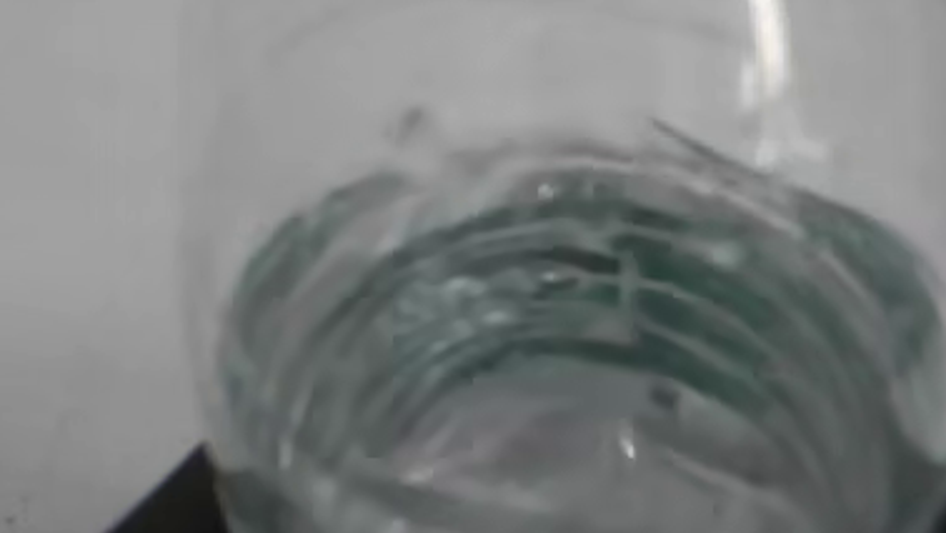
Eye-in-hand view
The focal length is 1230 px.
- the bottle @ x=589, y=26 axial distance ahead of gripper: 0.20 meters
